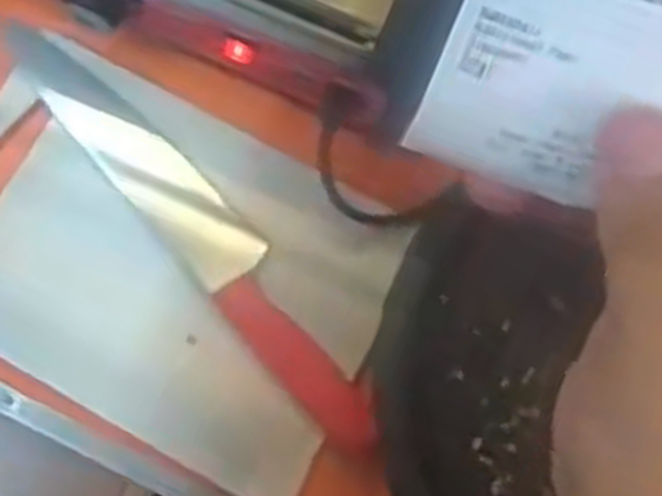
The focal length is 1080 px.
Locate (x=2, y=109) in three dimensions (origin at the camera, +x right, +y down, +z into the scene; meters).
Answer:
(-0.218, -0.091, 0.695)

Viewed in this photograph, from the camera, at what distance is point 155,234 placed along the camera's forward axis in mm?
695

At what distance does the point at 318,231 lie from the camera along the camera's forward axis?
689mm

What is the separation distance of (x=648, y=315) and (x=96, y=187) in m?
0.504

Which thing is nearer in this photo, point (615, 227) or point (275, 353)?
point (615, 227)

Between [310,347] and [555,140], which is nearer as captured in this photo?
[555,140]

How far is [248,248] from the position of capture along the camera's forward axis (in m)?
0.695

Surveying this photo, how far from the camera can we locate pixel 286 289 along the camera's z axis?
2.261 ft

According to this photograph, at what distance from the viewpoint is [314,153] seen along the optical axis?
2.235 ft

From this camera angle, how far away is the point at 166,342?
2.230ft

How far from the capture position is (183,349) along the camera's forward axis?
679 millimetres

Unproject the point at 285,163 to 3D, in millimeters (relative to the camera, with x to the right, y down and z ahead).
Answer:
(-30, -53, 688)

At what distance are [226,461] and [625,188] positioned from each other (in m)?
0.461

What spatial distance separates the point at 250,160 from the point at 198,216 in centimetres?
5.0

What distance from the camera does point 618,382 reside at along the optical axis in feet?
0.845

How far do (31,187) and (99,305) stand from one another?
91mm

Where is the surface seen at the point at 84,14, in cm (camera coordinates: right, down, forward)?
(-15.6, -14.8, 66.8)

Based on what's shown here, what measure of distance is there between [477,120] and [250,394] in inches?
17.76

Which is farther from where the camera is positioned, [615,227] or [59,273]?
[59,273]

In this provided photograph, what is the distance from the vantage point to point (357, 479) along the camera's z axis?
66.9cm

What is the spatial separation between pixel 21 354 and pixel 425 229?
0.264 meters
